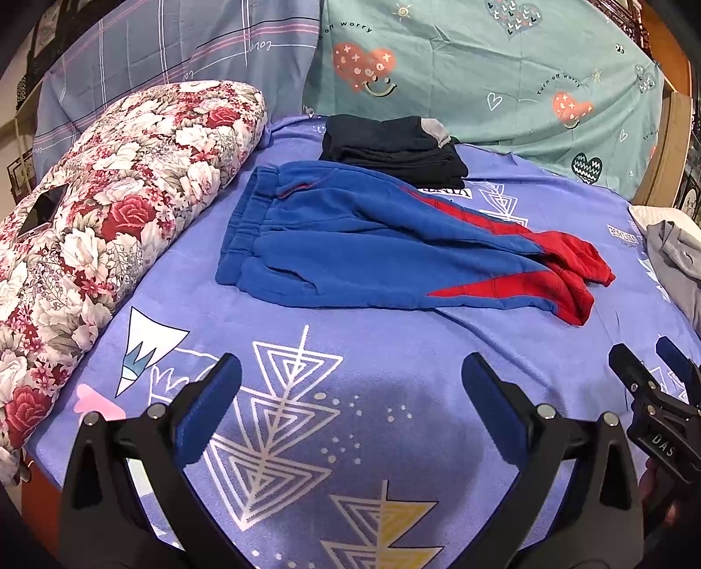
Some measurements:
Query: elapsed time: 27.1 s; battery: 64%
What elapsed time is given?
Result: 27.1 s
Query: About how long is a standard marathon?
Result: About 42.2 kilometres
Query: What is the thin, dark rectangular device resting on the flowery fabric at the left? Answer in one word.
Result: Phone
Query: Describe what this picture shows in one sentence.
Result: A black gripper reaches over a patterned purple bed sheet where blue and red pants lie near a folded dark garment, with a floral bundle on the left.
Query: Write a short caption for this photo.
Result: Clothes laid out on a bed in front of a robotic gripper.
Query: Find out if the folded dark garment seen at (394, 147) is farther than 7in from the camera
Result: yes
